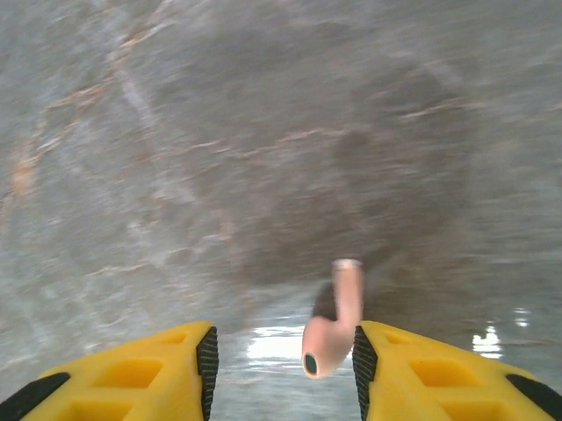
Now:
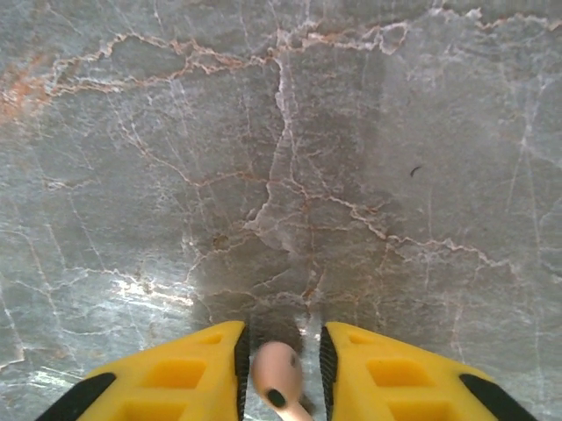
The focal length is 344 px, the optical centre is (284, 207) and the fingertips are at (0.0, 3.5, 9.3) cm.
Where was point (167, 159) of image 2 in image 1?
[97, 173]
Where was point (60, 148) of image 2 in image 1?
[49, 196]
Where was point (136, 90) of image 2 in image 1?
[65, 138]
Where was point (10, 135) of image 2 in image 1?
[26, 202]
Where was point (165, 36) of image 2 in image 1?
[61, 96]
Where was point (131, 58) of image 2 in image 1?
[54, 120]
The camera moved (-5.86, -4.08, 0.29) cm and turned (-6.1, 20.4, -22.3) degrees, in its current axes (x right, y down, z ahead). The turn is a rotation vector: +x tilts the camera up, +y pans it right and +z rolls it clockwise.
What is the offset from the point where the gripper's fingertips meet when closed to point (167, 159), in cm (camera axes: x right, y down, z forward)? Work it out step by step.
Same point in image 1: (97, 173)
Lens distortion: small
Without the rotation = (97, 173) rotated by (6.1, -20.4, 22.3) degrees = (-68, -5)
Disparity in x = -68 - 167 = -235 px
Pixels from centre = -68 - 284 = -352 px
Depth = (focal length * move right - pixels from centre * move ahead) / disparity = (344 * (-5.86) - (-352) * 0.29) / (-235) = (-2015.84 - (-102.08)) / (-235) = -1913.76 / (-235) = 8.1 cm
Right of the camera = (x - centre x) * depth / focal length = (167 - 284) * 8.1 / 344 = -2.8 cm
Down from the camera = (y - centre y) * depth / focal length = (159 - 207) * 8.1 / 344 = -1.1 cm
Offset = (right, down, depth) - fingertips = (-2.8, -1.1, 8.1) - (0.0, 3.5, 9.3) = (-2.8, -4.6, -1.2) cm
Between the fingers? no
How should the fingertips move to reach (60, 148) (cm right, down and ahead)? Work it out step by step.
Same point in image 1: (49, 196)
Lens distortion: small
Without the rotation = (49, 196) rotated by (6.1, -20.4, 22.3) degrees = (-166, -13)
Disparity in x = -166 - 60 = -226 px
Pixels from centre = -166 - 284 = -450 px
Depth = (focal length * move right - pixels from centre * move ahead) / disparity = (344 * (-5.86) - (-450) * 0.29) / (-226) = (-2015.84 - (-130.5)) / (-226) = -1885.34 / (-226) = 8.3 cm
Right of the camera = (x - centre x) * depth / focal length = (60 - 284) * 8.3 / 344 = -5.4 cm
Down from the camera = (y - centre y) * depth / focal length = (148 - 207) * 8.3 / 344 = -1.4 cm
Offset = (right, down, depth) - fingertips = (-5.4, -1.4, 8.3) - (0.0, 3.5, 9.3) = (-5.4, -4.9, -1.0) cm
Between the fingers? no
